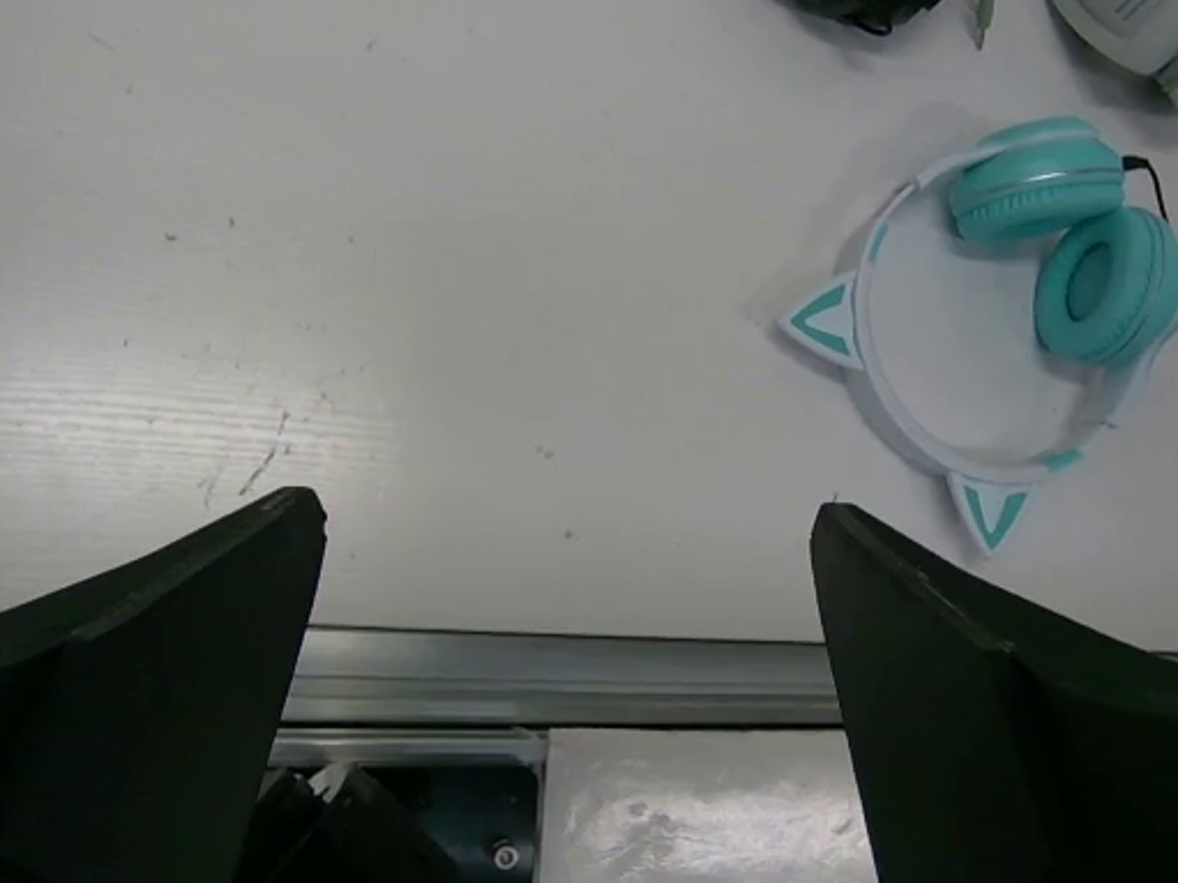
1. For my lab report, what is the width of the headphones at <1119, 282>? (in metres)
0.183 m
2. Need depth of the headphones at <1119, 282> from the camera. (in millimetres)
474 mm
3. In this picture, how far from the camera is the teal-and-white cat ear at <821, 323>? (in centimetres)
46.0 cm
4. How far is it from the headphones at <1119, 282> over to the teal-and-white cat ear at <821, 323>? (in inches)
6.5 in
